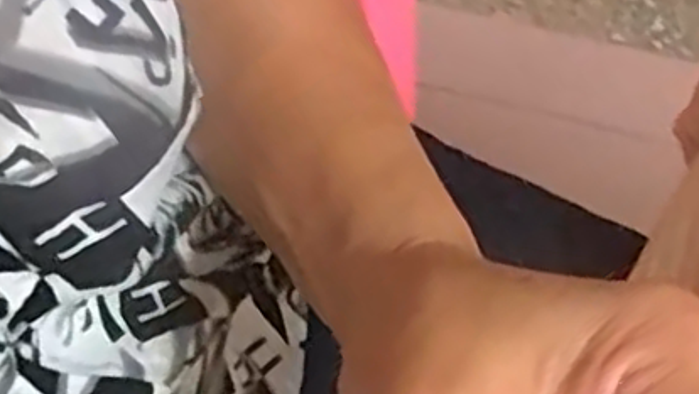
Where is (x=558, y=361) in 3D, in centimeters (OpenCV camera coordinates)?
(3.8, 3.0, 17.6)

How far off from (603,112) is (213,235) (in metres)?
0.654

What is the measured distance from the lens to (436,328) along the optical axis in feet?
0.612

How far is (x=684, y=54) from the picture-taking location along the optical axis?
3.145 feet

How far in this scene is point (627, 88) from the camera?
36.30 inches

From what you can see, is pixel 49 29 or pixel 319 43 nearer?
pixel 49 29

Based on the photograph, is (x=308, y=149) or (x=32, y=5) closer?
(x=32, y=5)

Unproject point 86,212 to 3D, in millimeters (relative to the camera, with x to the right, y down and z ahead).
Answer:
(-57, 3, 214)

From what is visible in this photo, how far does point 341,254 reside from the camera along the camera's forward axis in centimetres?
23.9

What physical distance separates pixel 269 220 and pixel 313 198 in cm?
2.5

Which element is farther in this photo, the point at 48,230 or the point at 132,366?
the point at 132,366

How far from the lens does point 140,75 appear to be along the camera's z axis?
213 millimetres

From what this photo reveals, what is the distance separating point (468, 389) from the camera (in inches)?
6.82

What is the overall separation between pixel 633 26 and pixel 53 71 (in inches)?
34.10

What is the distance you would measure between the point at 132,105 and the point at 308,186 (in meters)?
0.062

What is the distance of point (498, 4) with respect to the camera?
101.4 cm

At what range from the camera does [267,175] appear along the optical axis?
0.896ft

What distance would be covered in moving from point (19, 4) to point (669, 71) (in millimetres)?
828

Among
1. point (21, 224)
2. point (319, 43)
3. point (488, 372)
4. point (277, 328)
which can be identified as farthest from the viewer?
point (277, 328)

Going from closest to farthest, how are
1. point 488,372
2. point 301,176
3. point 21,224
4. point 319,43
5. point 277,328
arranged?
point 488,372 → point 21,224 → point 301,176 → point 319,43 → point 277,328

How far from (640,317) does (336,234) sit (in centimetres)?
8.9

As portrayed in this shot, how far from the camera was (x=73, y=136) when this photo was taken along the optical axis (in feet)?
0.663

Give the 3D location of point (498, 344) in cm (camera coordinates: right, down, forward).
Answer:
(2.7, 2.7, 17.8)
